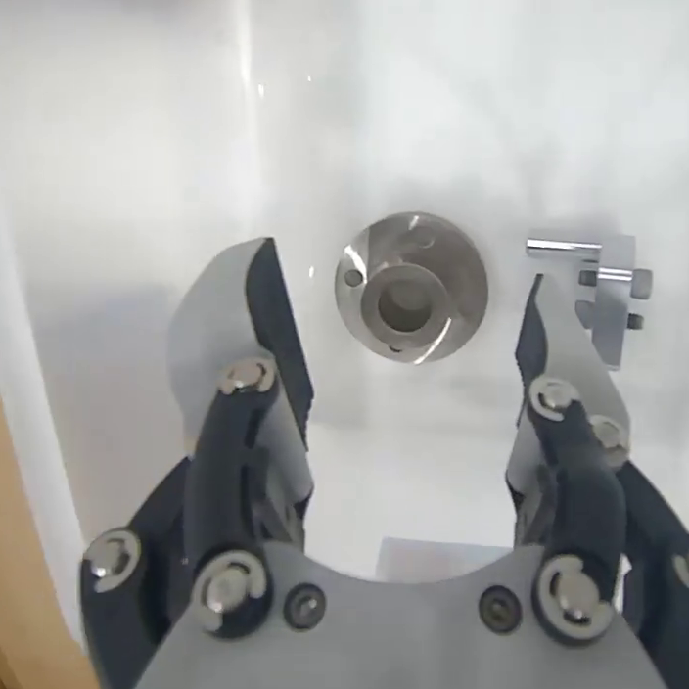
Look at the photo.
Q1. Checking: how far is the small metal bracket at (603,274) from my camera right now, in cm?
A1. 14.7 cm

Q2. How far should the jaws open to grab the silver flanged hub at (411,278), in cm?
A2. 5.3 cm

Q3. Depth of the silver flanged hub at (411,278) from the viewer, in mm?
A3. 156 mm

